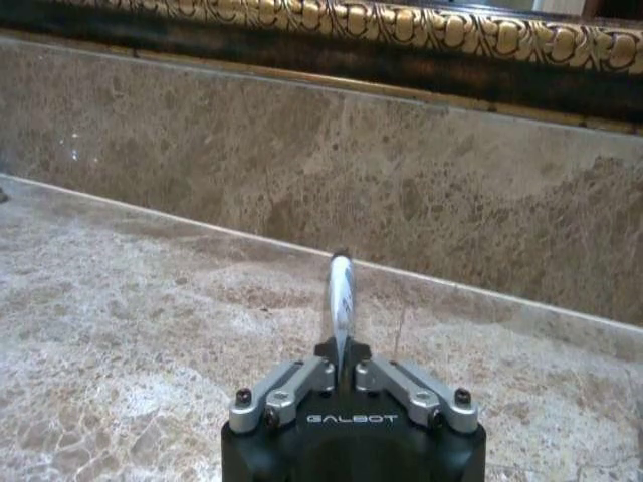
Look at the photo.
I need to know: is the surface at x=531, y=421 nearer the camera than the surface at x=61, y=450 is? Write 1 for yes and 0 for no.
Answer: 0
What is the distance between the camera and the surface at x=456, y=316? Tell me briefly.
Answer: I'd say 27.4 cm.
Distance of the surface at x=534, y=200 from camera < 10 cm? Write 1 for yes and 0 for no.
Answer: 0
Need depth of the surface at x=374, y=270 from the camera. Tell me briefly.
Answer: I'd estimate 31.9 cm.
